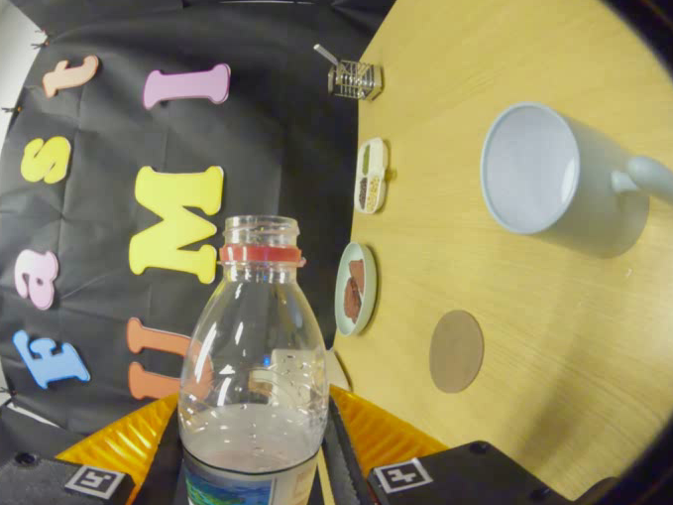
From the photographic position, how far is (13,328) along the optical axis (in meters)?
0.74

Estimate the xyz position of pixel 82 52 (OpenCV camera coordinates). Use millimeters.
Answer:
(-852, -908, 702)

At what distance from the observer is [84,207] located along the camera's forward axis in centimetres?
77.1

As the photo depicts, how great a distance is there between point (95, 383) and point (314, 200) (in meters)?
1.01

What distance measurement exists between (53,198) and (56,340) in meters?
0.58

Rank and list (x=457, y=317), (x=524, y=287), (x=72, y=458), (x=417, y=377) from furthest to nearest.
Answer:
(x=417, y=377) > (x=457, y=317) > (x=524, y=287) > (x=72, y=458)

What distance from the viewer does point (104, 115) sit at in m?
0.75

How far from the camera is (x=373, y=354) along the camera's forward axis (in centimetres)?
53.4

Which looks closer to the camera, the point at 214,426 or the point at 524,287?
the point at 214,426

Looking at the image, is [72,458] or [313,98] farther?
[313,98]

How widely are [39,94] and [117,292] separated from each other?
3.188ft

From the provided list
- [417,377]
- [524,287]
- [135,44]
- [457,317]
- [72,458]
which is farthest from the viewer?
[135,44]

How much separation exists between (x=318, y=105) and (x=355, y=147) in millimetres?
172

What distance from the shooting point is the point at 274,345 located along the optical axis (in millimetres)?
100

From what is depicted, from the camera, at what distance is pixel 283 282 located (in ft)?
0.37

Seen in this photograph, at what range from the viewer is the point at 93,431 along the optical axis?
0.76m

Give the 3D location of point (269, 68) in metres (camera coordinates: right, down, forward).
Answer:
(-0.156, -0.627, 0.810)

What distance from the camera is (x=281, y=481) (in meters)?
0.09

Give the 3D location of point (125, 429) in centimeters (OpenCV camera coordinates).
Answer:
(-7.0, 7.3, 8.1)

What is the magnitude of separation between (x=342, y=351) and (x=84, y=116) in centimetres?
113.7

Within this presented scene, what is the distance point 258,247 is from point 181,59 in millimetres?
1055

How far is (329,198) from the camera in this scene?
2.772 ft

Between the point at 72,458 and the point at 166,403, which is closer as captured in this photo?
the point at 72,458
